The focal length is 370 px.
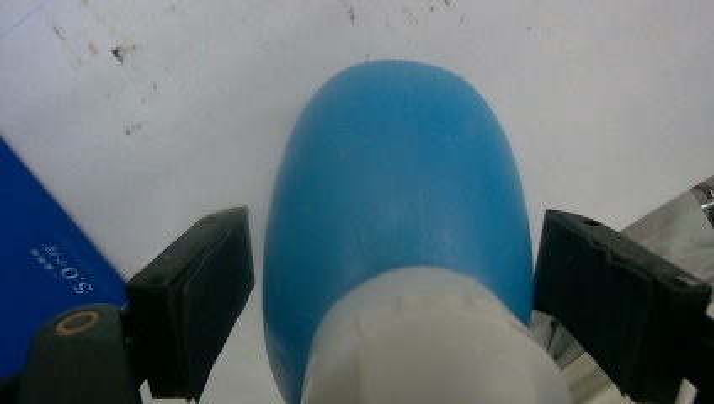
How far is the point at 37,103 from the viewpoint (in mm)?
206

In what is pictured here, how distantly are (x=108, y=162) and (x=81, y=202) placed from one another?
0.101 ft

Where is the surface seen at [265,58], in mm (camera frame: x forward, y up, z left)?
(207, 82, 52)

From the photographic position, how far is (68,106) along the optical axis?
207mm

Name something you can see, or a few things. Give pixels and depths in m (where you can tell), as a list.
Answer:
- bottle (396,194)
- blue box (42,278): 0.183 m

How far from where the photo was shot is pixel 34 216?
7.76 inches

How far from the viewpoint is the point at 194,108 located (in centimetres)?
21.1

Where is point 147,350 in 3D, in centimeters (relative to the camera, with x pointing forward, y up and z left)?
(6.6, -2.7, 3.8)

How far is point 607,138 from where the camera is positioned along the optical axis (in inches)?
8.91

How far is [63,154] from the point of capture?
0.21 m

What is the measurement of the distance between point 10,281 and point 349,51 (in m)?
0.20

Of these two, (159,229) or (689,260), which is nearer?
(159,229)

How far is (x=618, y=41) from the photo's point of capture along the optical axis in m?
0.21

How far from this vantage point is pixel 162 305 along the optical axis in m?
0.06

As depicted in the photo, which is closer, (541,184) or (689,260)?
(541,184)

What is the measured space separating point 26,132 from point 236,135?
11.9cm

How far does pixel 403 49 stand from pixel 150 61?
143mm

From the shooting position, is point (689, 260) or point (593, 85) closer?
point (593, 85)
